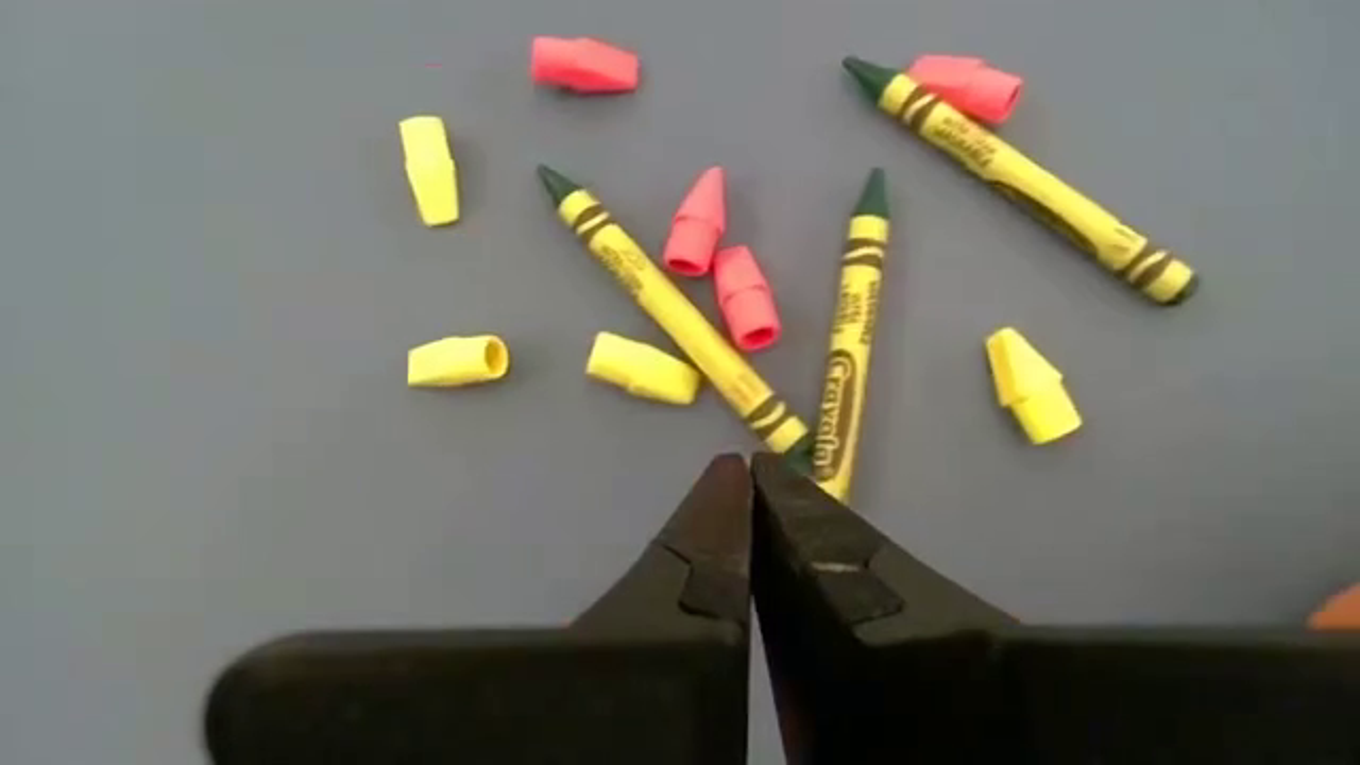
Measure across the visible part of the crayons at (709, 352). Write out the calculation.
Real size ≈ 9.2 cm
Edge pixels: (539, 168), (801, 452)
Apparent size = √((801 − 539)² + (452 − 168)²) = 386 px
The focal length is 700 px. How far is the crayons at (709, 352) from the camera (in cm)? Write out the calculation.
Distance = focal length × real size ÷ apparent size = 700 × 9.2 ÷ 386 = 16.7 cm
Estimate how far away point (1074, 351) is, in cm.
15.3
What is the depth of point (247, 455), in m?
0.166
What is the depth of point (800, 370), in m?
0.158
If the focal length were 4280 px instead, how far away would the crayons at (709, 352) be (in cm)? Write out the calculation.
Distance = focal length × real size ÷ apparent size = 4280 × 9.2 ÷ 386 = 102.0 cm
